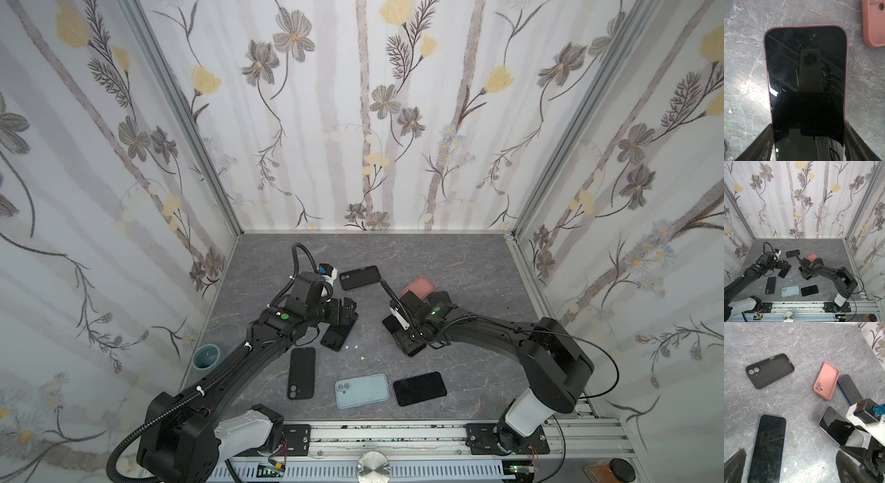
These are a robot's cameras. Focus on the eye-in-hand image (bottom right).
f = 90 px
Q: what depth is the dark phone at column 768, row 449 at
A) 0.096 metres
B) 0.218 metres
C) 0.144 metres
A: B) 0.218 metres
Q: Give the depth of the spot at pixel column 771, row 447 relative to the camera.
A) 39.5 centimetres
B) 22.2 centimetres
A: B) 22.2 centimetres
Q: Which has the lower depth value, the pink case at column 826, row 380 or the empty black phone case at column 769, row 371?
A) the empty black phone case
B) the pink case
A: A) the empty black phone case
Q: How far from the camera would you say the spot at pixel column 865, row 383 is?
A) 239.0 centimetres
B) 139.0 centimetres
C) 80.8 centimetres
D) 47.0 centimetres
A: D) 47.0 centimetres
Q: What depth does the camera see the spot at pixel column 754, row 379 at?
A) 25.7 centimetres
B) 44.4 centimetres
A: A) 25.7 centimetres
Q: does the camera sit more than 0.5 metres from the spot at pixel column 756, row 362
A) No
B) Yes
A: A) No
